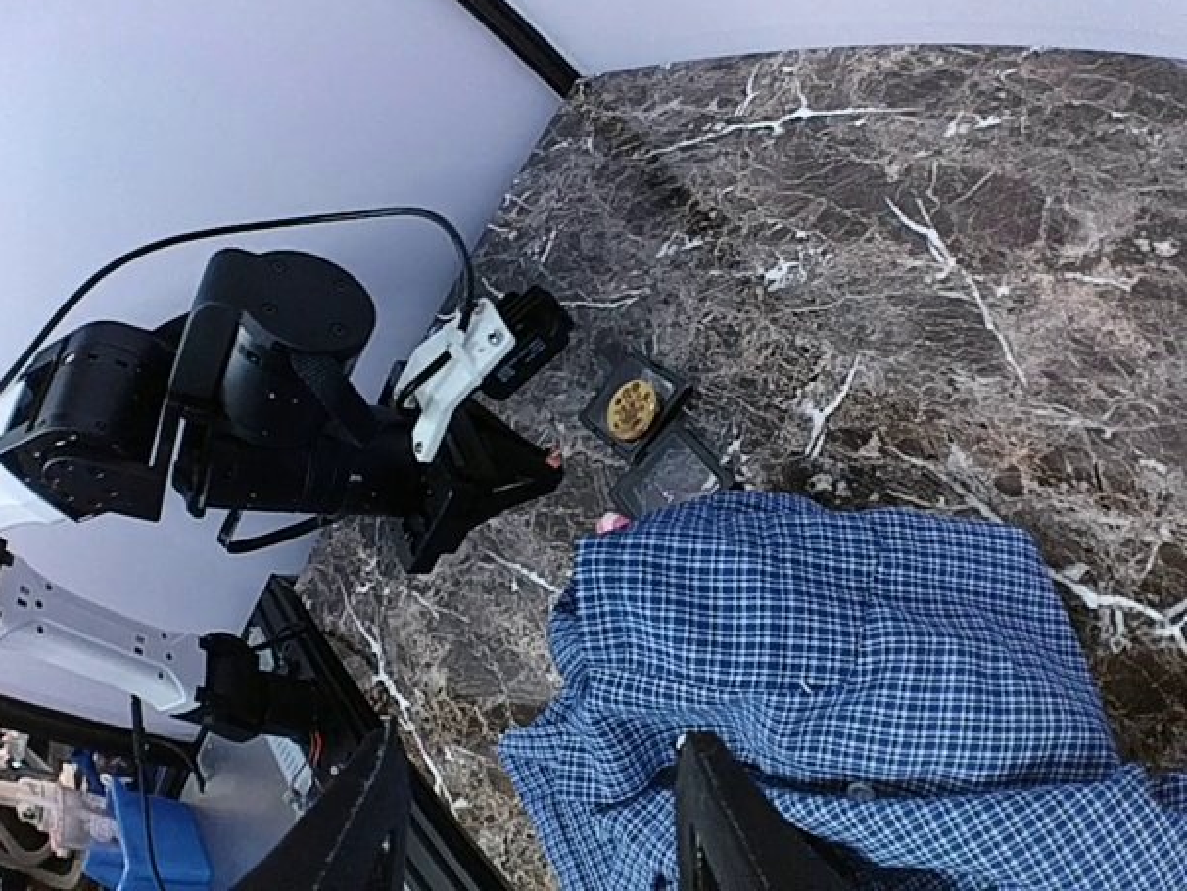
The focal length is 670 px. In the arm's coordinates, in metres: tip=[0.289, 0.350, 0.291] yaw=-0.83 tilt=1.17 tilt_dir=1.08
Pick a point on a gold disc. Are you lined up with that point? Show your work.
Gold disc: pixel (631, 410)
Where the gripper would land if lowered vertically: (854, 773)
Error right in the picture ≈ -0.124 m
Error up in the picture ≈ 0.262 m
Picture right, in the arm's axes = (cos(yaw), sin(yaw)) = (cos(-0.83), sin(-0.83)) = (0.675, -0.738)
Picture up, in the arm's axes = (-sin(yaw), cos(yaw)) = (0.738, 0.675)
Move = error right * picture right + error up * picture up = -0.124 * (0.675, -0.738) + 0.262 * (0.738, 0.675) = (0.110, 0.268) m
Goal = tip + move = (0.289, 0.350) + (0.110, 0.268) = (0.399, 0.618) m
Distance to move = sqrt(0.110^2 + 0.268^2) = 0.290 m
Lined up (within 0.02 m)? 0.290 >= 0.02, so no
